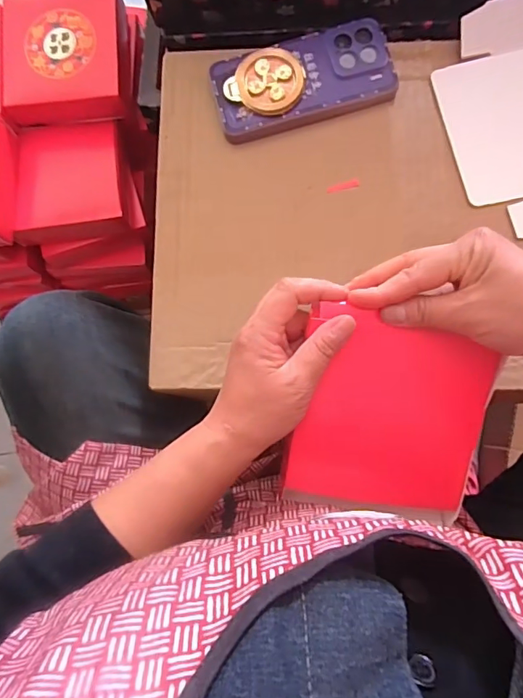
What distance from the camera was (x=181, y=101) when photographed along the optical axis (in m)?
0.417

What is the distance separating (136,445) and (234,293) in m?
0.148

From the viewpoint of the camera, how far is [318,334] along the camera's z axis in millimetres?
302

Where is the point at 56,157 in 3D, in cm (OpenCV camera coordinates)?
(-24.3, -22.7, 55.8)

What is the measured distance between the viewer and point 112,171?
53.9 centimetres

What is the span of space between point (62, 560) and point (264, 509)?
5.17 inches

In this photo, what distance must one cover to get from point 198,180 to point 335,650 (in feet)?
1.175

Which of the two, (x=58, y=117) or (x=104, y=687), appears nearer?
(x=104, y=687)

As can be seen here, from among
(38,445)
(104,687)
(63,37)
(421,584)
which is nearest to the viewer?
(104,687)

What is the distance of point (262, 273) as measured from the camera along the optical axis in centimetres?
39.2

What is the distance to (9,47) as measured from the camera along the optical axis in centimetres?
52.2

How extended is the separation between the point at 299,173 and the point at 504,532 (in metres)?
0.364

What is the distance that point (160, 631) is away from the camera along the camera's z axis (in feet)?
0.556

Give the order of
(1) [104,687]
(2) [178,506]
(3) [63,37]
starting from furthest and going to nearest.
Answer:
(3) [63,37] > (2) [178,506] > (1) [104,687]

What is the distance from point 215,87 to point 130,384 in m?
0.261

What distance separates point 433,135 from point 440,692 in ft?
1.275

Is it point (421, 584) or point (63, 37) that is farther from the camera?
point (63, 37)

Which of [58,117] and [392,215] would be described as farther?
[58,117]

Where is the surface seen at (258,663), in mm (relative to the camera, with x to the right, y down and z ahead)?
(-1, 99, 149)

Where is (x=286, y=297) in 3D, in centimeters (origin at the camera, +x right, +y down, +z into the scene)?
(1.6, -3.3, 30.0)

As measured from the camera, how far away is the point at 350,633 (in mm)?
160

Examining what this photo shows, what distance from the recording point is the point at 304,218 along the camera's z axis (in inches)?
15.51

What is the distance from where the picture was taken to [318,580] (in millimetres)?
174
